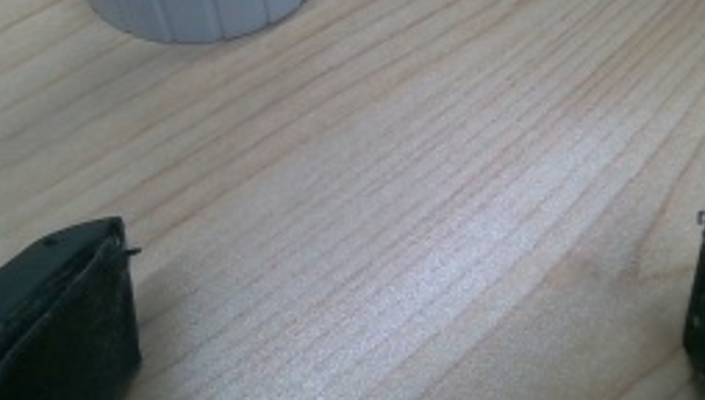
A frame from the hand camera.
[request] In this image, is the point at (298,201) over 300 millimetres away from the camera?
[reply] no
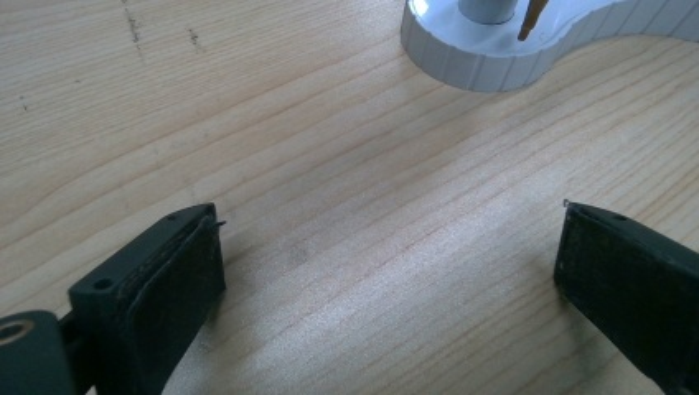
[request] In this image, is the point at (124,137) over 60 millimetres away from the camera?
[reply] yes
